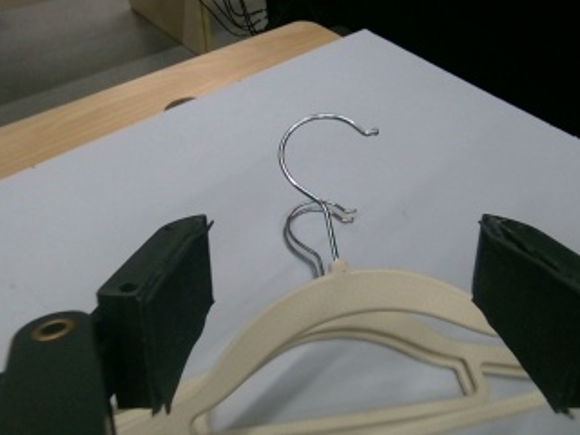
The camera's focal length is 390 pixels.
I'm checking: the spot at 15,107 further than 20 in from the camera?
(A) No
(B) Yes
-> (B) Yes
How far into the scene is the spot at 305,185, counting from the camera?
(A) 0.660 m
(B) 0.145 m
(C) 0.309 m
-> (C) 0.309 m
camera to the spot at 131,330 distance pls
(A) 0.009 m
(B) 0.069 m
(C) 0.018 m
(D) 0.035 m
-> (B) 0.069 m
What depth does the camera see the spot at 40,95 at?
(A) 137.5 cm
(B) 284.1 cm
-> (A) 137.5 cm
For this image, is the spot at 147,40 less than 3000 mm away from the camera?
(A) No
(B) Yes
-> (B) Yes
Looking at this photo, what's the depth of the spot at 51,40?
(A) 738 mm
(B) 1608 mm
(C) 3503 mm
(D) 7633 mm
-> (B) 1608 mm
